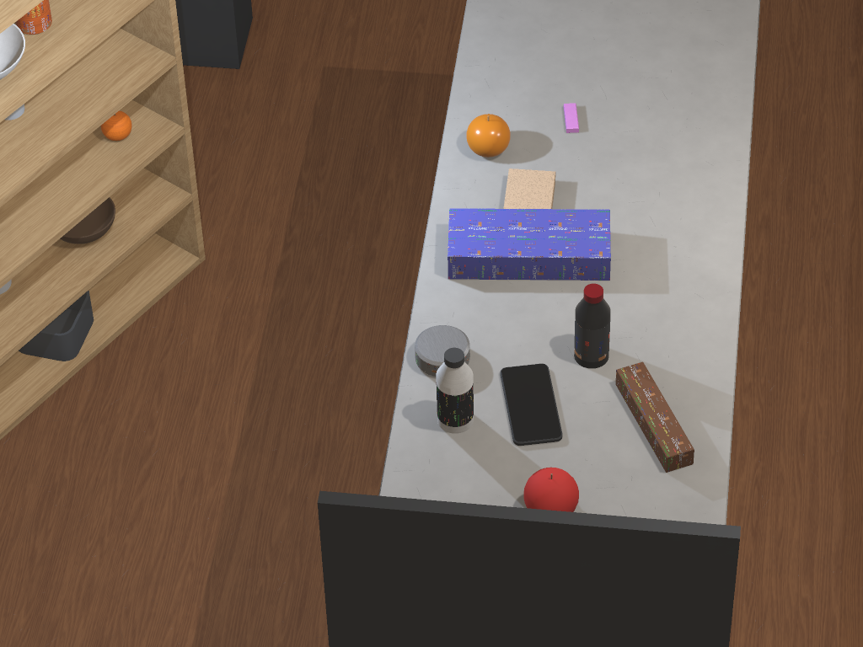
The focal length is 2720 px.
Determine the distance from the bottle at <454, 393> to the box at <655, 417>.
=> around 1.0 feet
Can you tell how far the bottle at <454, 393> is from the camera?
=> around 13.3 feet
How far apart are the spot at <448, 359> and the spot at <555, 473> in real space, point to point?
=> around 0.8 feet
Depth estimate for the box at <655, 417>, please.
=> around 13.4 feet
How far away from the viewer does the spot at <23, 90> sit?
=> around 16.0 feet
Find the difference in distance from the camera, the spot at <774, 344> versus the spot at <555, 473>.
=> around 4.8 feet
